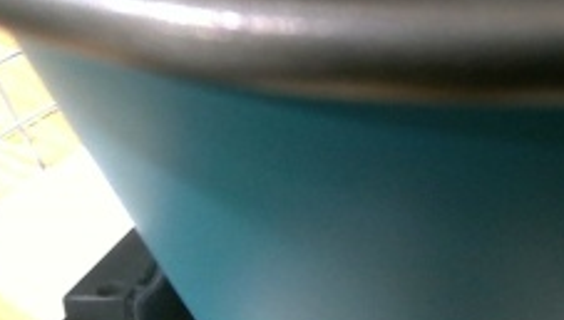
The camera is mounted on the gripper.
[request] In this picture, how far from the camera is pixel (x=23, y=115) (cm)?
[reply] 31.8 cm.
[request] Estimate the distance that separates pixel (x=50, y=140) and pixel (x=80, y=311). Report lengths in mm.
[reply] I get 243 mm.
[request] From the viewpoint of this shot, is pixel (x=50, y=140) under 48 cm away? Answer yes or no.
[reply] yes
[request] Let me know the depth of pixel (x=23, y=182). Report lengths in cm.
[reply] It's 26.3 cm away.
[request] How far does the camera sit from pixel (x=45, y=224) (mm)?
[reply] The camera is 236 mm from pixel (x=45, y=224).
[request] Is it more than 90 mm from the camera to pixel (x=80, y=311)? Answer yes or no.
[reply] no
